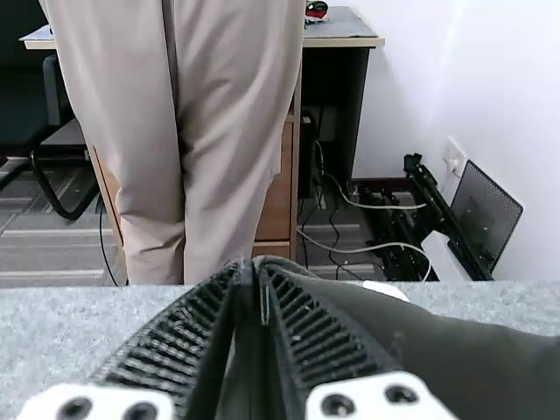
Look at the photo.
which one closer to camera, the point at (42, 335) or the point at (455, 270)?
The point at (42, 335).

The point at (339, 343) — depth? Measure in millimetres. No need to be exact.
89 millimeters.

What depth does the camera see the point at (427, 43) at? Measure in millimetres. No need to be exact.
1085 millimeters.

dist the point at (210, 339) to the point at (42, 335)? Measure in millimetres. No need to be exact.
314 millimeters.

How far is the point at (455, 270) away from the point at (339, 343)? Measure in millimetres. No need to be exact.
934 millimeters.

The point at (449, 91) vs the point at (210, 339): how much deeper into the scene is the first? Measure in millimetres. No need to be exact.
982 millimeters.

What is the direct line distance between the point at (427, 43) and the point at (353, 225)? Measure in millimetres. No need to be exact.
574 millimeters.

